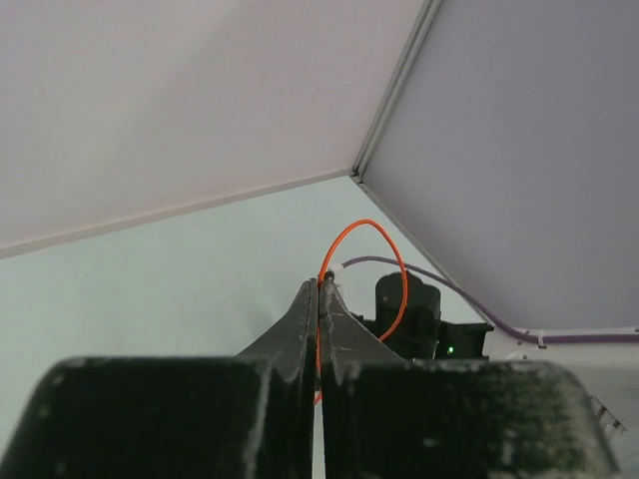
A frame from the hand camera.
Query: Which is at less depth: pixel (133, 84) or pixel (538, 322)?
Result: Pixel (133, 84).
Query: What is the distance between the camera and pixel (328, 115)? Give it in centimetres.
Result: 87.1 cm.
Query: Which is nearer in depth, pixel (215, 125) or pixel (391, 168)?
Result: Pixel (215, 125).
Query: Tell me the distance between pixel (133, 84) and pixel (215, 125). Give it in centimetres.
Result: 16.2 cm.
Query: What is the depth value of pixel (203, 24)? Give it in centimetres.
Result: 56.1 cm.
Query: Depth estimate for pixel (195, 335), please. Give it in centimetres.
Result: 61.6 cm.
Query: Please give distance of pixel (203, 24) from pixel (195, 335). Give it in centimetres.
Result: 46.9 cm.
